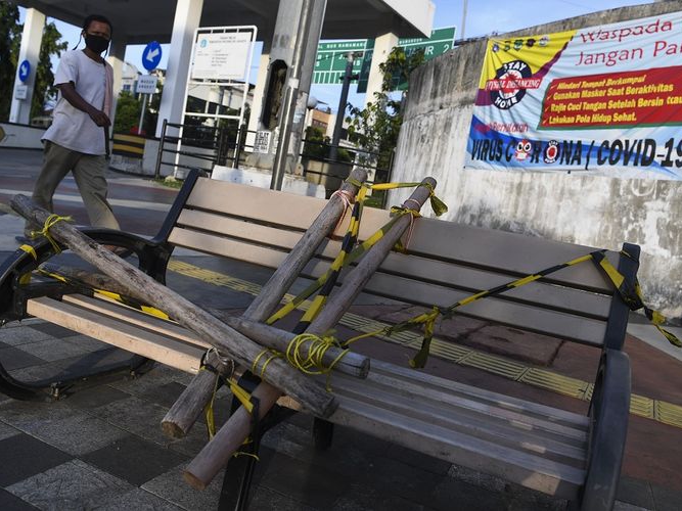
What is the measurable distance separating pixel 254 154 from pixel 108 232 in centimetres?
1011

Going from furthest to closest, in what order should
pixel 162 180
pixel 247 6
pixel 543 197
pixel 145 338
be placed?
1. pixel 247 6
2. pixel 162 180
3. pixel 543 197
4. pixel 145 338

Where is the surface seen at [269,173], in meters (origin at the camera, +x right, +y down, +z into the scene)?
(-1.42, -1.63, 12.11)

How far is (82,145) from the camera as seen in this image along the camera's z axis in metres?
4.43

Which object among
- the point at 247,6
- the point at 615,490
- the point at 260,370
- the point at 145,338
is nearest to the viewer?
the point at 615,490

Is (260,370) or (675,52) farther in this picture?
(675,52)

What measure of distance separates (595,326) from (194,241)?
5.92 feet

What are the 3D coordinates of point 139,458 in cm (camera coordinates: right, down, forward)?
(-71, 72, 216)

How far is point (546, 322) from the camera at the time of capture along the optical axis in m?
2.23

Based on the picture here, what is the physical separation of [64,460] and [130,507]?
37 cm

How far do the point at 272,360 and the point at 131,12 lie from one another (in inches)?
973

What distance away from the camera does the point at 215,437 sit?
146cm

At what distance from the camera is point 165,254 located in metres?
2.90

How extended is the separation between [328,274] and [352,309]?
2.80 m

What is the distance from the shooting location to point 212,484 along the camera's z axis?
2059 mm

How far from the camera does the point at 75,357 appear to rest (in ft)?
10.00

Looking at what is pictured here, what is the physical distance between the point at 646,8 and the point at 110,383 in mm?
7139

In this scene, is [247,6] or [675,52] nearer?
[675,52]

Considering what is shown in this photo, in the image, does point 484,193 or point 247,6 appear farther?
point 247,6

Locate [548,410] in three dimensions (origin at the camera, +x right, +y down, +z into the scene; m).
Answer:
(0.67, 0.50, 1.96)

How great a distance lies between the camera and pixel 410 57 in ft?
63.7

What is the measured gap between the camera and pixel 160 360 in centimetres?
194

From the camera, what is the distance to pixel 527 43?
8565 millimetres
